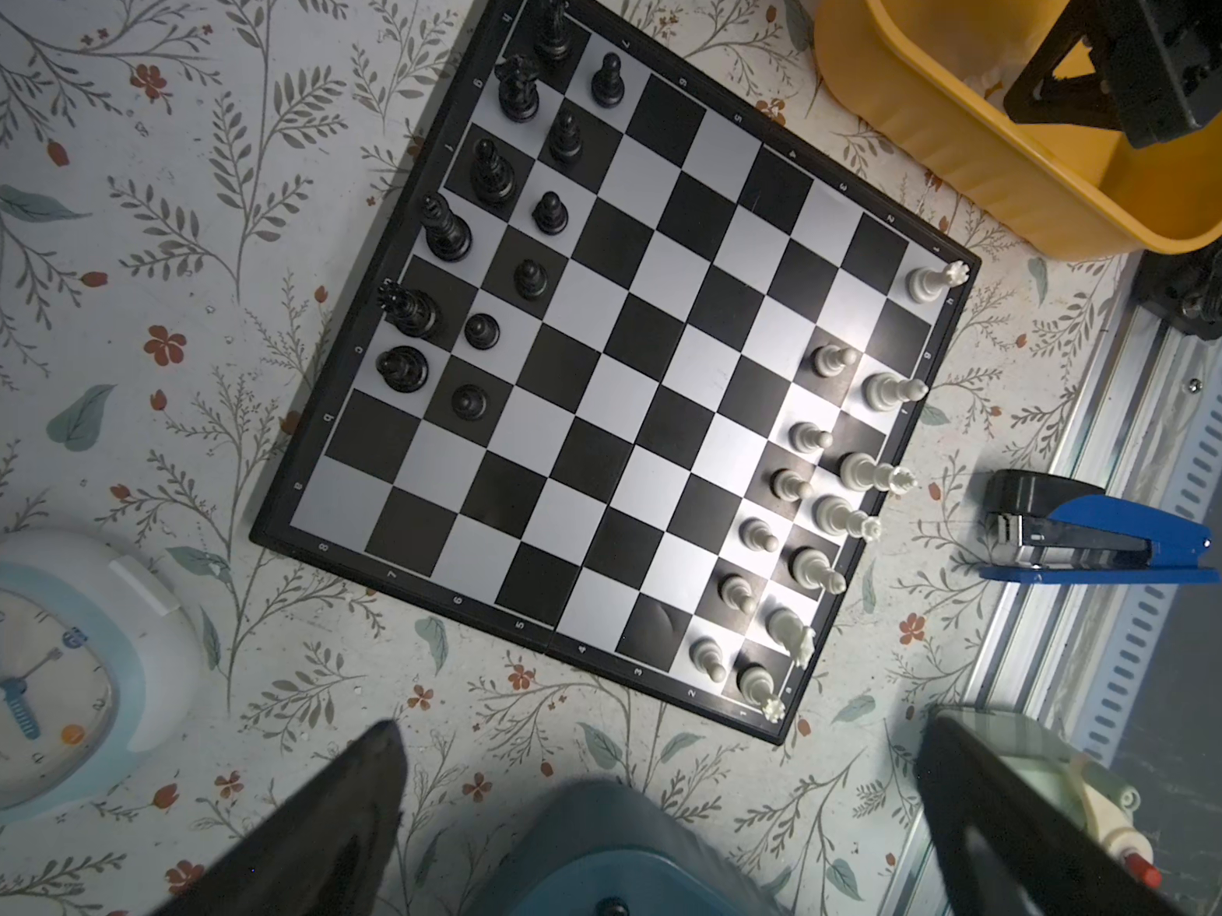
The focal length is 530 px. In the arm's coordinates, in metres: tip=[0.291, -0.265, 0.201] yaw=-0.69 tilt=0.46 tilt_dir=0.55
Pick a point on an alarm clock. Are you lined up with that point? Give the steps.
Alarm clock: pixel (56, 645)
Where the gripper would land: (600, 547)
Error right in the picture ~ -0.220 m
Error up in the picture ~ -0.025 m
Picture right, in the arm's axes = (cos(yaw), sin(yaw)) = (cos(-0.69), sin(-0.69)) = (0.771, -0.637)
Picture up, in the arm's axes = (-sin(yaw), cos(yaw)) = (0.637, 0.771)
Move = error right * picture right + error up * picture up = -0.220 * (0.771, -0.637) + (-0.025) * (0.637, 0.771) = (-0.186, 0.121) m
Target = tip + move = (0.291, -0.265) + (-0.186, 0.121) = (0.105, -0.144) m
Length of the move = sqrt((-0.186)**2 + 0.121**2) = 0.222 m
Lined up (within 0.02 m)? 0.222 >= 0.02, so no
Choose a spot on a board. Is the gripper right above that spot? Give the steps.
Board: pixel (549, 518)
Where the gripper would land: (600, 547)
Error right in the picture ~ -0.025 m
Error up in the picture ~ 0.014 m
Picture right, in the arm's axes = (cos(yaw), sin(yaw)) = (cos(-0.69), sin(-0.69)) = (0.771, -0.637)
Picture up, in the arm's axes = (-sin(yaw), cos(yaw)) = (0.637, 0.771)
Move = error right * picture right + error up * picture up = -0.025 * (0.771, -0.637) + 0.014 * (0.637, 0.771) = (-0.010, 0.027) m
Target = tip + move = (0.291, -0.265) + (-0.010, 0.027) = (0.281, -0.238) m
Length of the move = sqrt((-0.010)**2 + 0.027**2) = 0.029 m
Lined up (within 0.02 m)? 0.029 >= 0.02, so no
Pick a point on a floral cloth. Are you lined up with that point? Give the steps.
Floral cloth: pixel (165, 139)
Where the gripper would land: (600, 547)
Error right in the picture ~ -0.190 m
Error up in the picture ~ 0.177 m
Picture right, in the arm's axes = (cos(yaw), sin(yaw)) = (cos(-0.69), sin(-0.69)) = (0.771, -0.637)
Picture up, in the arm's axes = (-sin(yaw), cos(yaw)) = (0.637, 0.771)
Move = error right * picture right + error up * picture up = -0.190 * (0.771, -0.637) + 0.177 * (0.637, 0.771) = (-0.034, 0.257) m
Target = tip + move = (0.291, -0.265) + (-0.034, 0.257) = (0.257, -0.008) m
Length of the move = sqrt((-0.034)**2 + 0.257**2) = 0.259 m
Lined up (within 0.02 m)? 0.259 >= 0.02, so no
